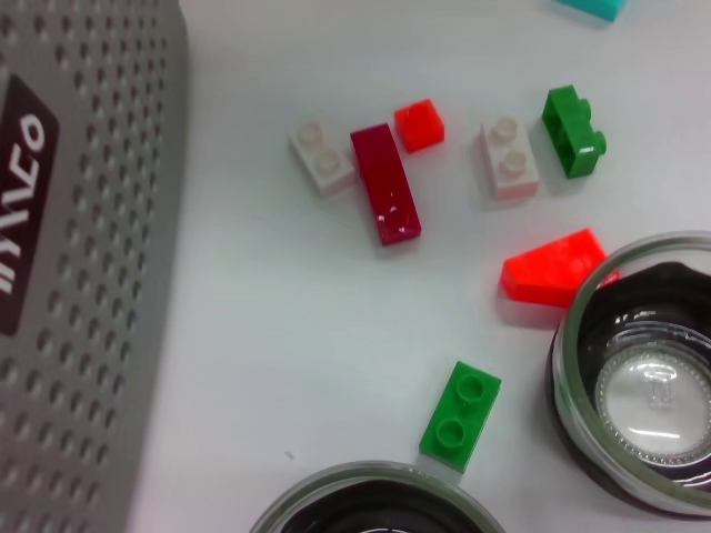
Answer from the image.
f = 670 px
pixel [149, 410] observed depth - 9.1 inches
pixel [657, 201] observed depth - 9.7 inches
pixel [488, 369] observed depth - 9.0 inches
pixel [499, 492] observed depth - 8.3 inches
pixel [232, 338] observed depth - 9.6 inches
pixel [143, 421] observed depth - 8.9 inches
